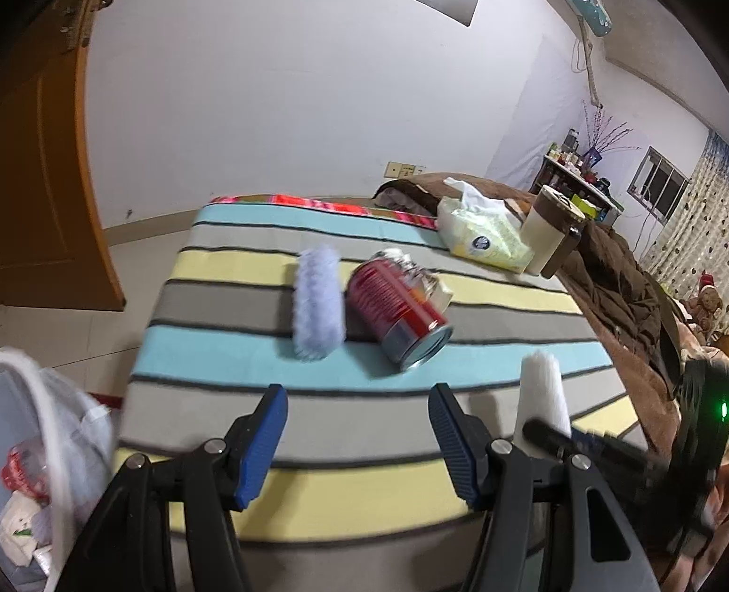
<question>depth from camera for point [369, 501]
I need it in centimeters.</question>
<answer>about 14.3 centimeters</answer>
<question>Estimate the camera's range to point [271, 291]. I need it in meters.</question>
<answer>about 0.247 meters</answer>
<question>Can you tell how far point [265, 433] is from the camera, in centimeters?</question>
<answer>about 8.4 centimeters</answer>
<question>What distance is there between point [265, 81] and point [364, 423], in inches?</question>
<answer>about 45.1 inches</answer>
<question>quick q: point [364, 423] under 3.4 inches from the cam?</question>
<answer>no</answer>
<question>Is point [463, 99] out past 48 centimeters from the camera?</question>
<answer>yes</answer>
